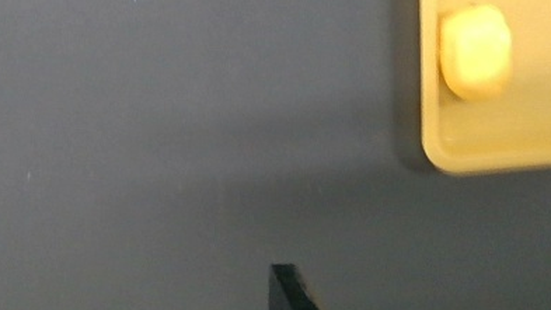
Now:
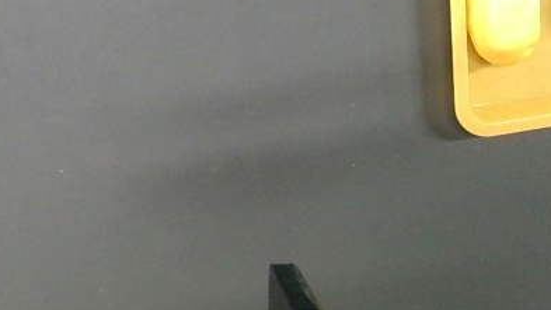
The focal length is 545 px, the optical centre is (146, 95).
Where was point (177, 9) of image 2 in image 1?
[150, 25]
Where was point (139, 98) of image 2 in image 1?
[108, 111]
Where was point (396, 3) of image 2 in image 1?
[369, 32]
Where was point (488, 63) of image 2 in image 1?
[459, 99]
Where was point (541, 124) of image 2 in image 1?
[511, 163]
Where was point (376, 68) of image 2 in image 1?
[346, 95]
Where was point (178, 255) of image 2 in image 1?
[140, 269]
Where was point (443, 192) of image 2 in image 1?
[410, 225]
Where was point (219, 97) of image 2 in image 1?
[187, 115]
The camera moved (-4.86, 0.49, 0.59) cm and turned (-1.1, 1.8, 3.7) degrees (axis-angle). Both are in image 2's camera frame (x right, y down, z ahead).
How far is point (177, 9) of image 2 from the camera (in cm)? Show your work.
In image 1: (150, 25)
Lens distortion: small
With the camera's turn undone = (150, 25) rotated by (1.1, -1.8, -3.7) degrees = (128, 15)
Disparity in x = 128 - 177 = -49 px
Pixels from centre = 128 - 146 = -18 px
Depth = (focal length · move right - pixels from centre · move ahead) / disparity = (545 · (-4.86) - (-18) · 0.59) / (-49) = (-2648.7 - (-10.62)) / (-49) = -2638.08 / (-49) = 53.8 cm
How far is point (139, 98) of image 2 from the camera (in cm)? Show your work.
In image 1: (108, 111)
Lens distortion: small
With the camera's turn undone = (108, 111) rotated by (1.1, -1.8, -3.7) degrees = (92, 104)
Disparity in x = 92 - 139 = -47 px
Pixels from centre = 92 - 146 = -54 px
Depth = (focal length · move right - pixels from centre · move ahead) / disparity = (545 · (-4.86) - (-54) · 0.59) / (-47) = (-2648.7 - (-31.86)) / (-47) = -2616.84 / (-47) = 55.7 cm
